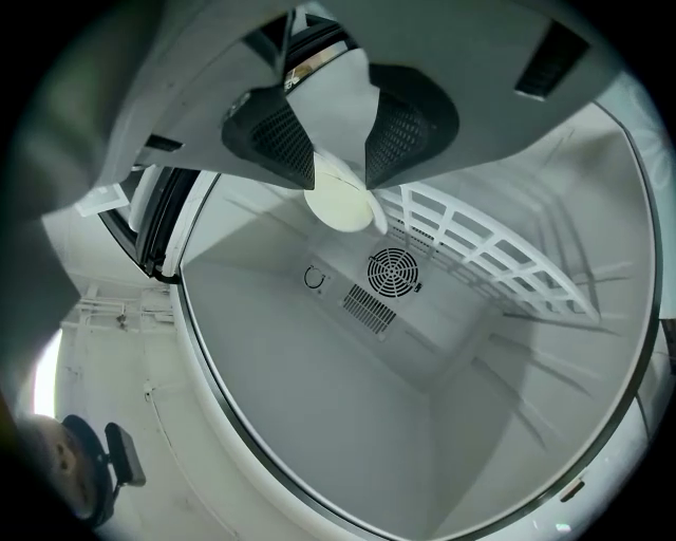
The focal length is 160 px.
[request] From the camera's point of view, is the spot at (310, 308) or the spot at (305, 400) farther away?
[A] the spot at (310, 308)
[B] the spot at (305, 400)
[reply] A
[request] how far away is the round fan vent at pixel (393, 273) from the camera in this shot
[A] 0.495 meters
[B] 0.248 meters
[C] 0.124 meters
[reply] B
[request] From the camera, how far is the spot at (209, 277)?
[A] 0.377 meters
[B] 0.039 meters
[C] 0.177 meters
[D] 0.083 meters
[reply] C
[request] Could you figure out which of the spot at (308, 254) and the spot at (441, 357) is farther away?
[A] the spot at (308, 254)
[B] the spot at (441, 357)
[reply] A
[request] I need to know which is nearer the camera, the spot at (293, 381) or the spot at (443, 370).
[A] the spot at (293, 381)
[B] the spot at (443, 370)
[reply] A
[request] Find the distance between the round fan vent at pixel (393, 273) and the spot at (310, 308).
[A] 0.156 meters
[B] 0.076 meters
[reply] A
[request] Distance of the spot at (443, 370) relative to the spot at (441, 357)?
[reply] 0.021 meters
